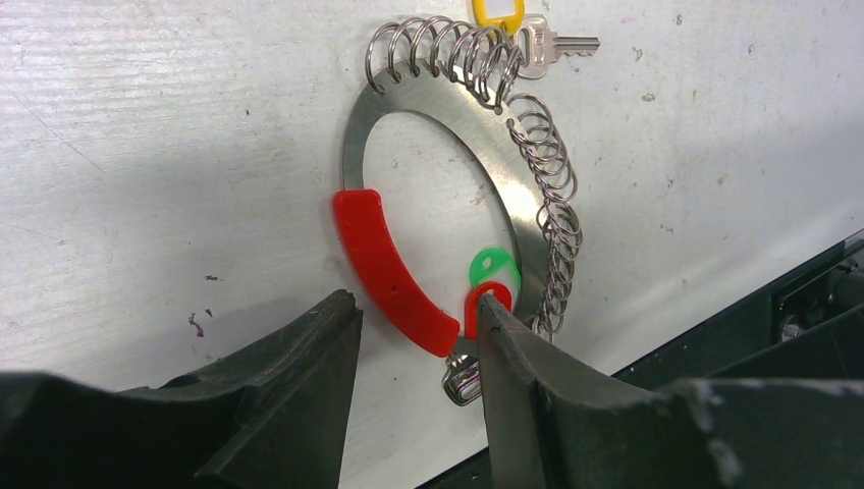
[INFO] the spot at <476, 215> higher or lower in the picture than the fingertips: higher
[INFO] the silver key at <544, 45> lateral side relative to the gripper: right
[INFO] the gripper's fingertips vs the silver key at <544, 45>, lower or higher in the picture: lower
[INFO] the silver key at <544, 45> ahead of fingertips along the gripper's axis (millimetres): 107
